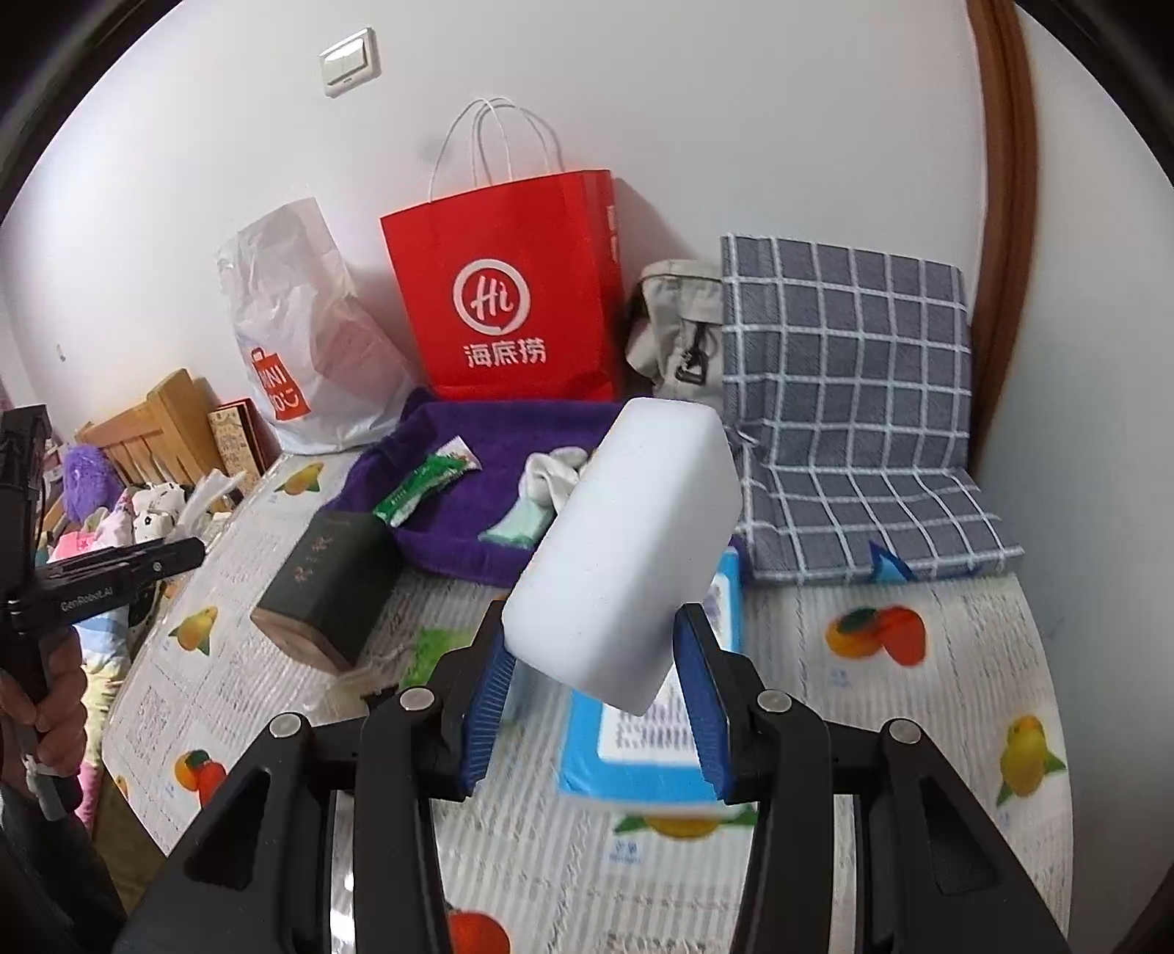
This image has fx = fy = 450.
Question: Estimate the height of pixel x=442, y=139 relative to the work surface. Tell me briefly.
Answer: It's 13.8 inches up.

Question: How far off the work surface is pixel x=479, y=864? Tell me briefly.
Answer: Its height is 0.0 inches.

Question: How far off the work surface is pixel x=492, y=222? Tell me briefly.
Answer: Its height is 9.2 inches.

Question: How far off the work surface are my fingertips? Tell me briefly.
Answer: I'd estimate 6.3 inches.

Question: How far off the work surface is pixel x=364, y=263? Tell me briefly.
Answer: Its height is 8.3 inches.

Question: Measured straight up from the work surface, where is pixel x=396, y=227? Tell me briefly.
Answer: Its height is 10.0 inches.

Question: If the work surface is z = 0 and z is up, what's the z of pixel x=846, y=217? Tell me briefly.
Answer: It's 8.7 inches up.

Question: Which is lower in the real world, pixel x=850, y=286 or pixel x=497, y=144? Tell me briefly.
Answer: Pixel x=850, y=286 is lower.

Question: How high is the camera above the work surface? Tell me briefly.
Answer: The camera is at 10.7 inches.

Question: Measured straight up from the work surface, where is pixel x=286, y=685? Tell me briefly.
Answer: Its height is 0.0 inches.

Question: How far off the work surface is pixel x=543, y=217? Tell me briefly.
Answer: Its height is 9.0 inches.

